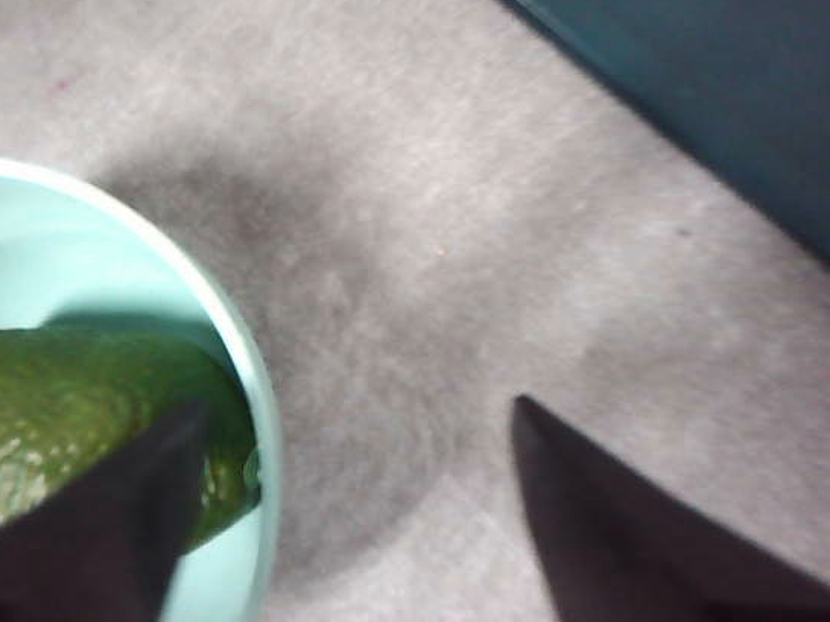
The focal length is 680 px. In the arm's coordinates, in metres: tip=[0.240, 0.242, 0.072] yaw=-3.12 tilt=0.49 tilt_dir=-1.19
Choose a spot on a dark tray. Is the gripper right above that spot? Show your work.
Dark tray: at (678, 15)
Spot straight below the gripper: (392, 391)
Offset right in the image ≈ 0.067 m
Offset up in the image ≈ 0.089 m
Image right, in the arm's axes = (cos(yaw), sin(yaw)) = (cos(-3.12), sin(-3.12)) = (-1.000, -0.022)
Image up, in the arm's axes = (-sin(yaw), cos(yaw)) = (0.022, -1.000)
Move = offset right × image right + offset up × image up = 0.067 × (-1.000, -0.022) + 0.089 × (0.022, -1.000) = (-0.065, -0.090) m
Goal = tip + move = (0.240, 0.242) + (-0.065, -0.090) = (0.175, 0.152) m
Length of the move = √((-0.065)² + (-0.090)²) = 0.111 m
Lined up (within 0.02 m)? 0.111 ≥ 0.02, so no
